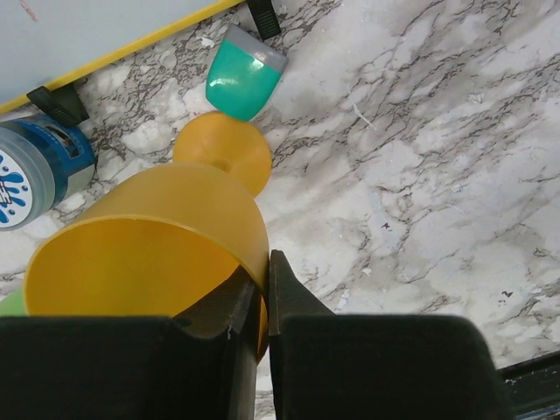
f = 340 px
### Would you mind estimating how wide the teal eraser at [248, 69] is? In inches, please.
~1.7 inches

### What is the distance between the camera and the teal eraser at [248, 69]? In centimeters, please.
~21.9 centimeters

